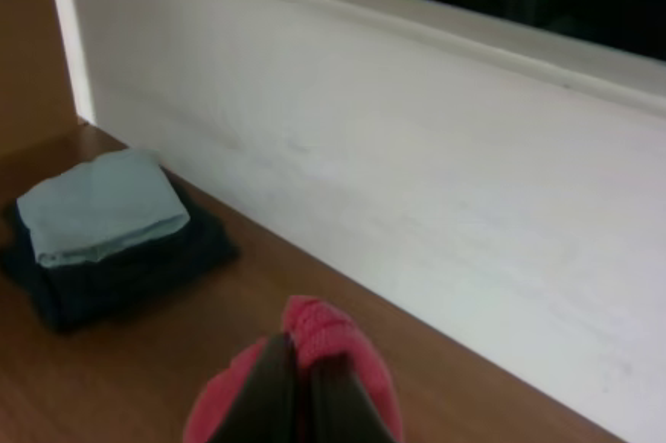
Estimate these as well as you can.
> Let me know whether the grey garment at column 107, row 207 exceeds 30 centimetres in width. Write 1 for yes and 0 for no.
0
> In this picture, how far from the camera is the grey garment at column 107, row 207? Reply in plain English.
Measured from the camera, the grey garment at column 107, row 207 is 0.692 metres away.
